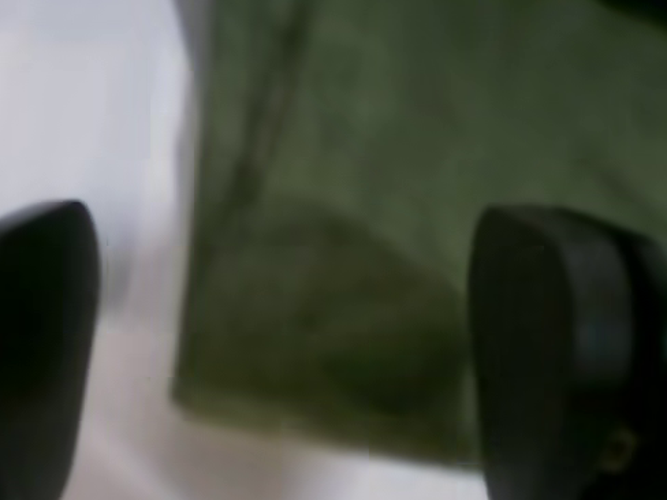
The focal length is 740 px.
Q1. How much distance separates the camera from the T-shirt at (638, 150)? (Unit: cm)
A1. 15.3 centimeters

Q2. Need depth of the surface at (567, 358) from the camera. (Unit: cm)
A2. 8.0 centimeters

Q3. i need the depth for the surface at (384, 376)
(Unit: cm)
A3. 13.4 centimeters

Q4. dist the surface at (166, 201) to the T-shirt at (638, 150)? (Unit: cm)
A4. 9.5 centimeters

